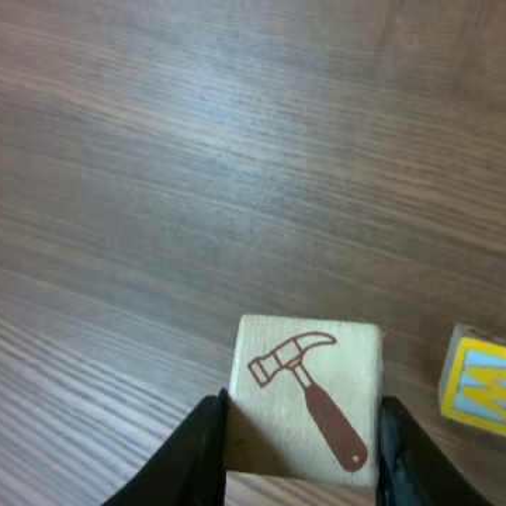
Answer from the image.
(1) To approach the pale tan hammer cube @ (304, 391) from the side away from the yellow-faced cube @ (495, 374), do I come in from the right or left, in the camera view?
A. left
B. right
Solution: A
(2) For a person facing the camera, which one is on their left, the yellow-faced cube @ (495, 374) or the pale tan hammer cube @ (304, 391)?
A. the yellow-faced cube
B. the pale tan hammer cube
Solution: A
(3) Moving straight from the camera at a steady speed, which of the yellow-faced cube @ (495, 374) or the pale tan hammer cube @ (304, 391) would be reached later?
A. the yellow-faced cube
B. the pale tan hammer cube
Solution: A
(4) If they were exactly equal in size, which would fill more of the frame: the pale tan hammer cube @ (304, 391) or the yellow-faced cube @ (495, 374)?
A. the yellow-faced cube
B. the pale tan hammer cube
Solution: B
